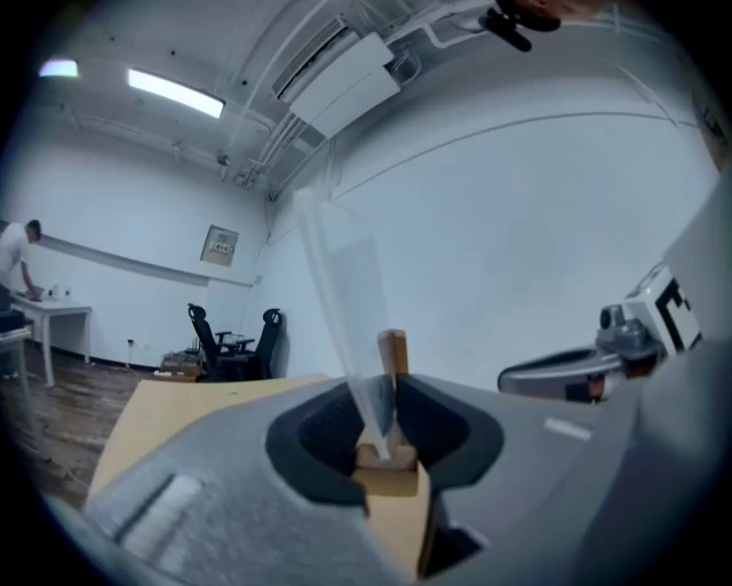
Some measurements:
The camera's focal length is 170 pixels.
Q1. Pixel 412,343 is less than 490mm from camera, true?
1: Yes
2: No
A1. 2

Q2. How far from the camera would you say pixel 241,167 is?
1: 198mm
2: 878mm
3: 416mm
4: 1851mm
A2. 4

Q3. What's the depth to pixel 515,237?
1: 312mm
2: 528mm
3: 184mm
A3. 2

Q4. Find the distance between pixel 269,175 and the camera.
1: 2121mm
2: 3855mm
A4. 1

Q5. How far is pixel 503,287 from where the picture was taken?
1: 169mm
2: 301mm
3: 536mm
A5. 3

Q6. Say the depth of pixel 423,237.
1: 498mm
2: 787mm
A6. 2

Q7. depth from camera for pixel 320,340
1: 1153mm
2: 602mm
A7. 1

